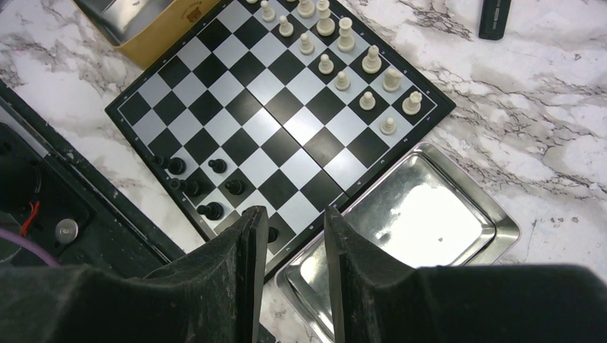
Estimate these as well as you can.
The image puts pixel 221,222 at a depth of 13 inches.
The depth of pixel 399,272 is 3 inches.
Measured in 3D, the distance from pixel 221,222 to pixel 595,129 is 15 inches.
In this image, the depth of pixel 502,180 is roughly 12 inches.
